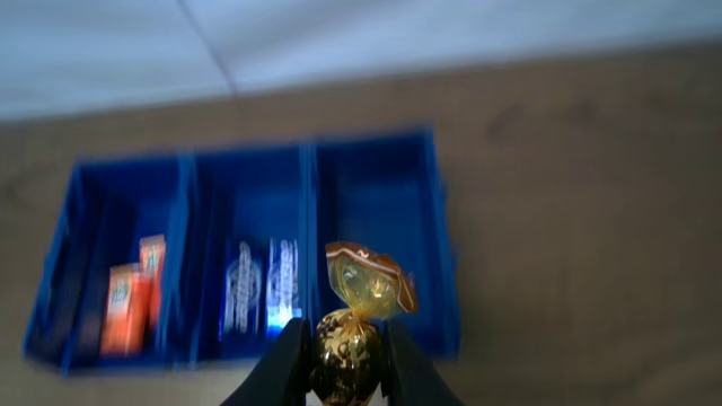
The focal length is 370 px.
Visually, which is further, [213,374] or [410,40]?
[410,40]

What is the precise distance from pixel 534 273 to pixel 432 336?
4.28 inches

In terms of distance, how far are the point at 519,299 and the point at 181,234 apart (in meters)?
0.274

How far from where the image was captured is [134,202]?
35.8cm

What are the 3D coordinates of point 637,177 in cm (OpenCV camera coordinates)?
(26.1, -2.7, 34.3)

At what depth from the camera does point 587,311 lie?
0.991 feet

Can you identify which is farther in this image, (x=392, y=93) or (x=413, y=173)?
(x=392, y=93)

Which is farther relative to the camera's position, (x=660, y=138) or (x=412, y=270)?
(x=660, y=138)

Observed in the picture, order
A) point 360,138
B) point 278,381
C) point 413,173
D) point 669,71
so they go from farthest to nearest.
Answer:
point 669,71
point 413,173
point 360,138
point 278,381

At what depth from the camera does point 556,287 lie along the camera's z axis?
311mm

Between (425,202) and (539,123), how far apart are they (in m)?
0.165

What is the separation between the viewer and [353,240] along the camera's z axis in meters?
0.338

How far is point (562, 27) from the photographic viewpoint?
0.374m

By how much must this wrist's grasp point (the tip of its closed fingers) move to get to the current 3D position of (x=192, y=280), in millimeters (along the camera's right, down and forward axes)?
(-124, 24, 174)

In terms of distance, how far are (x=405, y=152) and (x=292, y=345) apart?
259 millimetres

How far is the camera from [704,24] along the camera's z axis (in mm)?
386

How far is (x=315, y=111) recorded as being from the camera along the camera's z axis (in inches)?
15.89

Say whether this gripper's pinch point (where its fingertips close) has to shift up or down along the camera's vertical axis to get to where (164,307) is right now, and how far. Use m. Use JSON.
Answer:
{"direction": "down", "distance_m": 0.038}

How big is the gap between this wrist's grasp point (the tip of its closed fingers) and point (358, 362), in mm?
19

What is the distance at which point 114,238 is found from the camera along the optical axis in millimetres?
328

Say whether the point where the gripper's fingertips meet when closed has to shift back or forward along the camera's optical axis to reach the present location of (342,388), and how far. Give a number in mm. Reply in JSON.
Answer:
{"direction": "back", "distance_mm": 21}

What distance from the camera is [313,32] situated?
0.357 meters

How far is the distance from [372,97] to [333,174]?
0.384 feet

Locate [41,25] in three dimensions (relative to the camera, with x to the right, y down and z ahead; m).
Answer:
(-0.285, -0.163, 0.330)

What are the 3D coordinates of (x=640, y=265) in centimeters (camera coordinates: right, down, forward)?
(24.0, 5.0, 31.3)

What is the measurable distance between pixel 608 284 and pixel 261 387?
337 millimetres

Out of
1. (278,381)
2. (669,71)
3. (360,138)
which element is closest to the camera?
(278,381)
